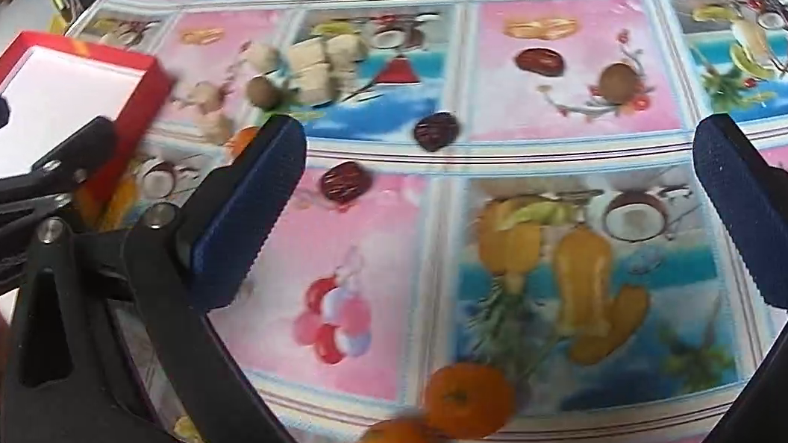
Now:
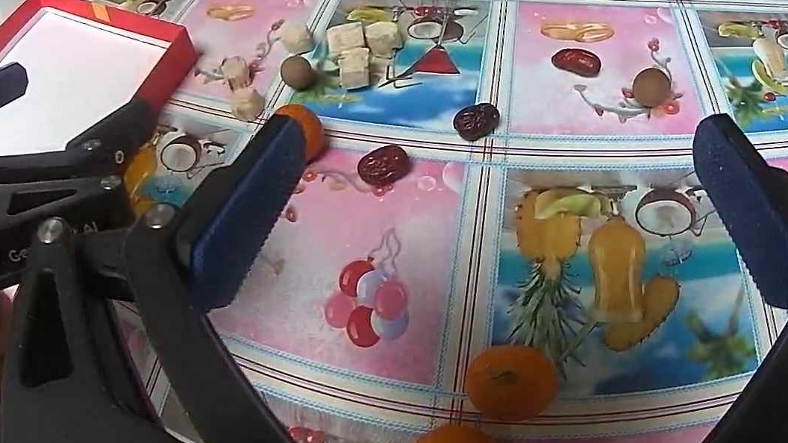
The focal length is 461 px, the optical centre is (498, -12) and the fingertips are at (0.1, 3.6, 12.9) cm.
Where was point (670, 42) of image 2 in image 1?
[641, 32]
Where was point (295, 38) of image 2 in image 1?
[261, 58]
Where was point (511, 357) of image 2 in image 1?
[459, 377]
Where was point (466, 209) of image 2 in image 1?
[427, 222]
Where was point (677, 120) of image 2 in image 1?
[648, 116]
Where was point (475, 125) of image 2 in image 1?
[433, 136]
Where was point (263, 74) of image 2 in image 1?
[233, 96]
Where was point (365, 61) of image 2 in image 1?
[325, 77]
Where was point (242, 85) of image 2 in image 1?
[212, 109]
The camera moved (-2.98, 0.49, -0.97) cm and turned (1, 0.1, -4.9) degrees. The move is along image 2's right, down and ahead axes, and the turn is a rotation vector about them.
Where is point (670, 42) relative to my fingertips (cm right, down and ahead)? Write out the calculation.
In image 1: (641, 32)
Lens distortion: too large to triangulate
Depth by eye ≈ 31.8 cm
Right of the camera ≈ 12.6 cm
Down from the camera ≈ 4.0 cm
Offset = (right, down, depth) - fingertips = (12.6, 4.0, 31.8) - (0.1, 3.6, 12.9) = (12.5, 0.4, 18.9) cm
Is that point where the fingertips would close? no
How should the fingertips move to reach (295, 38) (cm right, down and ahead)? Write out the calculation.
In image 1: (261, 58)
Lens distortion: too large to triangulate
Depth by eye ≈ 30.3 cm
Right of the camera ≈ -14.3 cm
Down from the camera ≈ 3.5 cm
Offset = (right, down, depth) - fingertips = (-14.3, 3.5, 30.3) - (0.1, 3.6, 12.9) = (-14.4, -0.1, 17.4) cm
Is that point where the fingertips would close? no
